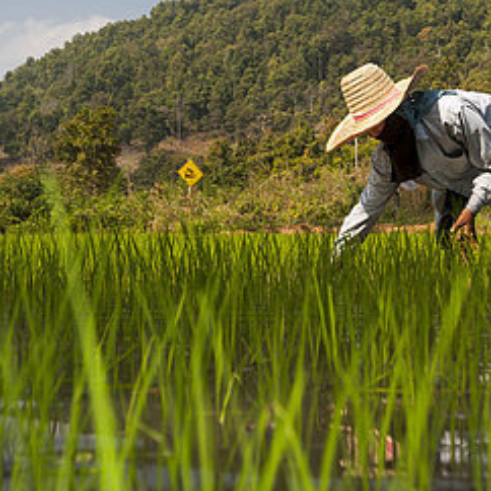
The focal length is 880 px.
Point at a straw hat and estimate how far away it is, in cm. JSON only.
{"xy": [370, 100], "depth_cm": 268.6}
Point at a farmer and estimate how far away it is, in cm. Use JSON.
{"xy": [445, 157], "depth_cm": 292.8}
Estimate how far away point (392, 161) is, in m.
2.88
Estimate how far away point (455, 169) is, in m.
2.98
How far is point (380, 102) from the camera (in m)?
2.66
